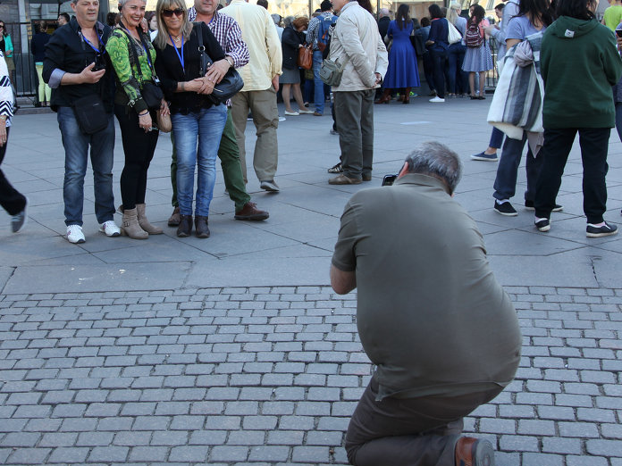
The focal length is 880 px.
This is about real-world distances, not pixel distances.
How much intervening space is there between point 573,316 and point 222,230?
2.91 metres

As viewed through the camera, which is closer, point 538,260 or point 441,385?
point 441,385

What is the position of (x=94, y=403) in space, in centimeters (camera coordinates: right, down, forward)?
(-94, 74, 379)

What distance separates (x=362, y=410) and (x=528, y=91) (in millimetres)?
4335

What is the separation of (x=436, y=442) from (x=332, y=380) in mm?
1035

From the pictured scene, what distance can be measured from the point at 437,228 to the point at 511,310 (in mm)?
457

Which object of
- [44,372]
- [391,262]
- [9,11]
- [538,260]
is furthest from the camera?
[9,11]

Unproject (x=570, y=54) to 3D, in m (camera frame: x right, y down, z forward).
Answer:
(1.79, -1.24, 6.18)

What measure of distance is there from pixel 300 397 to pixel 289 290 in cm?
149

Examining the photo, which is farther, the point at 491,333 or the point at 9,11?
the point at 9,11

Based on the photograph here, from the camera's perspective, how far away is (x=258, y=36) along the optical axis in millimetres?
7926

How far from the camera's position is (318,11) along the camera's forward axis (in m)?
15.1

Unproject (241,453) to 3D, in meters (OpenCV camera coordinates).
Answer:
(-0.27, 0.84, 3.37)

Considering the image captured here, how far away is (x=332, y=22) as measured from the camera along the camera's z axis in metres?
13.6

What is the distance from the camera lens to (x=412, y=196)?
2.96m

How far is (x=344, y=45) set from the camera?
815 cm

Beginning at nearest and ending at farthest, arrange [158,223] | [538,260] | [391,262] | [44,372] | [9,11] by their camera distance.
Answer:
[391,262]
[44,372]
[538,260]
[158,223]
[9,11]

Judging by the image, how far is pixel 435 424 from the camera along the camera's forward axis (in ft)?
10.2

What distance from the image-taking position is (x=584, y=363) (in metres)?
4.20

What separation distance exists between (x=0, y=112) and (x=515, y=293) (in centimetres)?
374

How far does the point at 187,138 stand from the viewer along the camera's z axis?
6.49 meters

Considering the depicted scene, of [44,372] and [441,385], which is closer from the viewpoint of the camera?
[441,385]

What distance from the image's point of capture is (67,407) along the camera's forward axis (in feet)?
12.3
